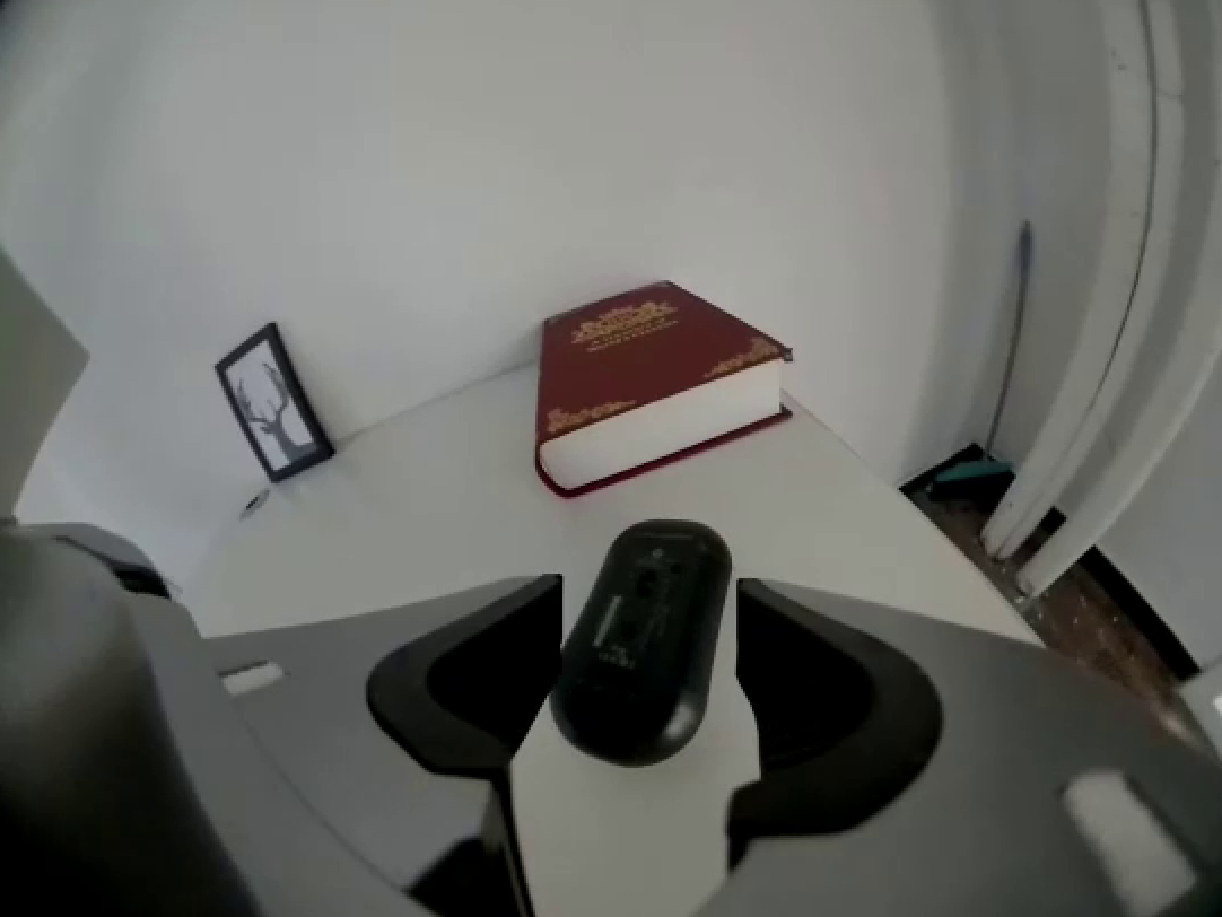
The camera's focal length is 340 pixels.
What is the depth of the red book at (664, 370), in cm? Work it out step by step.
True size ≈ 17.1 cm
Endpoints: (537, 416), (765, 334)
Size in the image = √((765 - 537)² + (416 - 334)²) = 242 px
Depth = focal length × true size / size in the image = 340 × 17.1 / 242 = 24.0 cm
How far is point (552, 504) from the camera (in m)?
0.23
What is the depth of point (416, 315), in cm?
38.2
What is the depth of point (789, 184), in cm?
40.7
